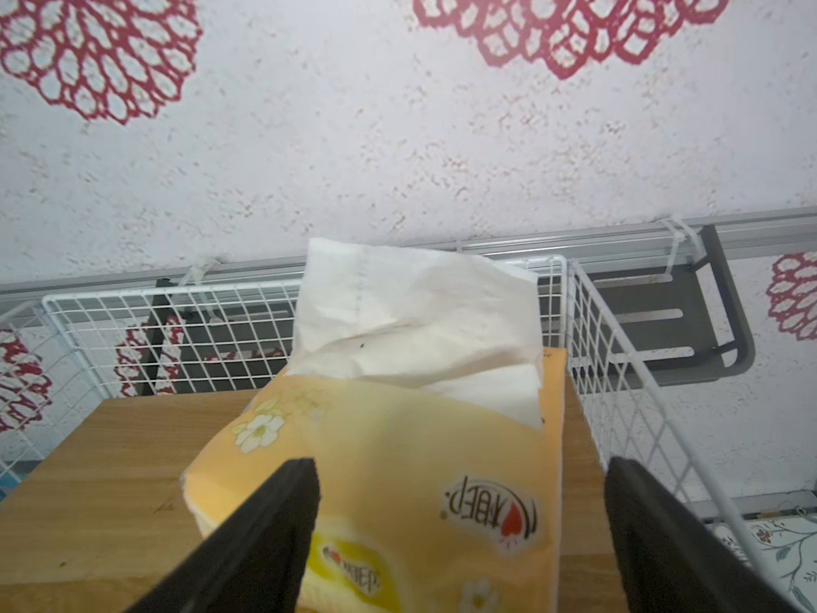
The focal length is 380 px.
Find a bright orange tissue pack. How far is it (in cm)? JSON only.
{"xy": [440, 480], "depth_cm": 11.5}
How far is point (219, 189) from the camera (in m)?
0.336
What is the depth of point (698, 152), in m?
0.345
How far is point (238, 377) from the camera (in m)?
0.332
